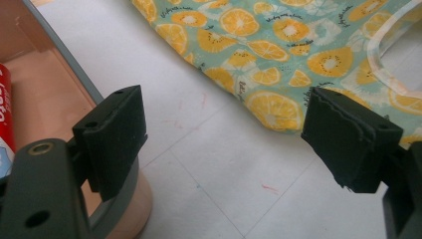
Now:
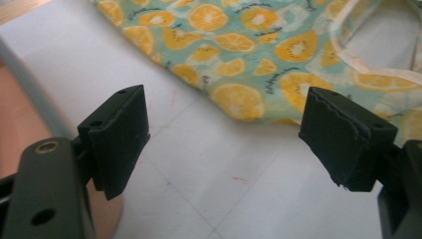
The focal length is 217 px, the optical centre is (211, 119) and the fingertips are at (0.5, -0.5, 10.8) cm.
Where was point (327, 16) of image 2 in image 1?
[364, 34]
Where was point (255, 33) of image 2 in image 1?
[286, 43]
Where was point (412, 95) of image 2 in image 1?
out of view
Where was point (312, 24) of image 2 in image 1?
[345, 40]
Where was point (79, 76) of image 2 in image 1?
[108, 68]
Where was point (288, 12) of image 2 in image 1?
[319, 26]
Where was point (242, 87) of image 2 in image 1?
[279, 97]
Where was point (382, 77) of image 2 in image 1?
[421, 101]
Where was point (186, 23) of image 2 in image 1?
[218, 25]
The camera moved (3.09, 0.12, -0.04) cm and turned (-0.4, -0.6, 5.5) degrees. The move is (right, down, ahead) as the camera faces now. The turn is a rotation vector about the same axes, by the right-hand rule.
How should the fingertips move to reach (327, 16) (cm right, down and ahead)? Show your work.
Same point in image 1: (364, 34)
Lens distortion: small
Corrected for the turn = (364, 34) rotated by (0.4, 0.6, -5.5) degrees = (359, 17)
Parallax in x = 359 − 327 = 32 px
Pixels from centre = 359 − 211 = 148 px
Depth = (focal length × move right − pixels from centre × move ahead) / parallax = (217 × 3.09 − 148 × (-0.04)) / 32 = (670.53 − (-5.92)) / 32 = 676.45 / 32 = 21.1 cm
Right of the camera ≈ 11.5 cm
Down from the camera ≈ -10.2 cm
From the fingertips = (right, down, depth) − fingertips = (11.5, -10.2, 21.1) − (0.5, -0.5, 10.8) = (11.0, -9.7, 10.3) cm
Between the fingers? no
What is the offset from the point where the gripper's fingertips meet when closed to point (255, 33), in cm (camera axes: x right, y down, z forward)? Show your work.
Same point in image 1: (286, 43)
Lens distortion: small
Corrected for the turn = (286, 43) rotated by (0.4, 0.6, -5.5) degrees = (281, 34)
Parallax in x = 281 − 255 = 26 px
Pixels from centre = 281 − 211 = 70 px
Depth = (focal length × move right − pixels from centre × move ahead) / parallax = (217 × 3.09 − 70 × (-0.04)) / 26 = (670.53 − (-2.8)) / 26 = 673.33 / 26 = 25.9 cm
Right of the camera = (x − centre x) × depth / focal length = (255 − 211) × 25.9 / 217 = 5.3 cm
Down from the camera = (y − centre y) × depth / focal length = (33 − 119) × 25.9 / 217 = -10.3 cm
From the fingertips = (right, down, depth) − fingertips = (5.3, -10.3, 25.9) − (0.5, -0.5, 10.8) = (4.8, -9.8, 15.1) cm
Between the fingers? no
